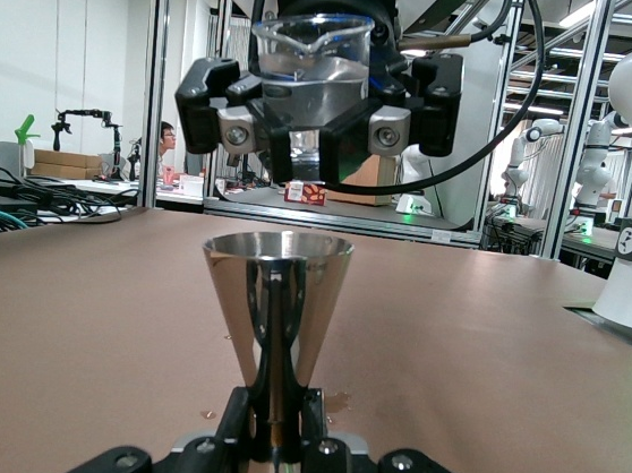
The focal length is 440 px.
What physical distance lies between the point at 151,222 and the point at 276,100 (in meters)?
0.905

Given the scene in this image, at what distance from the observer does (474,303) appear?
0.654 metres

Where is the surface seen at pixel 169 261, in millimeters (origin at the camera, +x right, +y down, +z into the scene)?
(-229, 40, 679)

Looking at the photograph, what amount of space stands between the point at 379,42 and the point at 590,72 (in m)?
1.175

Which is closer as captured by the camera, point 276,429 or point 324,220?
point 276,429

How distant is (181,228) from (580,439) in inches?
35.61

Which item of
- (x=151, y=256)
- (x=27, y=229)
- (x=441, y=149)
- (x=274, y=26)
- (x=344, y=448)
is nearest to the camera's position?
(x=344, y=448)

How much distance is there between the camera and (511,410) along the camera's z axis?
0.333 meters

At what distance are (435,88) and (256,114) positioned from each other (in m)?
0.102

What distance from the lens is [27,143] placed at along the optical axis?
7.337ft

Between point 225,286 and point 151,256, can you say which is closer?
point 225,286

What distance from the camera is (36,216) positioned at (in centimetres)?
90.8

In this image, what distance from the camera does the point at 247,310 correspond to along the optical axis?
11.8cm

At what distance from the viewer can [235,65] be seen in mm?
294

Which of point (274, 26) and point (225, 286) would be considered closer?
point (225, 286)

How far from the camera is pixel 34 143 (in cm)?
232.0

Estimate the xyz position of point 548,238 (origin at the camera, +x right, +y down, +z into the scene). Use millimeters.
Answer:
(670, 6, 1272)

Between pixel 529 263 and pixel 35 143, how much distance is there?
2440 millimetres

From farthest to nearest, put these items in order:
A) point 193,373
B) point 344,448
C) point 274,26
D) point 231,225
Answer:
point 231,225 → point 193,373 → point 274,26 → point 344,448

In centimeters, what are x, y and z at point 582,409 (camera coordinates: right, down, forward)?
(21.4, 13.9, 35.1)

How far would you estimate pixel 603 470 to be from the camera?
0.888 ft

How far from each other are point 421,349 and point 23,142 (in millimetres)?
2478

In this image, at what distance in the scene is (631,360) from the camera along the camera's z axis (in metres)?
0.484
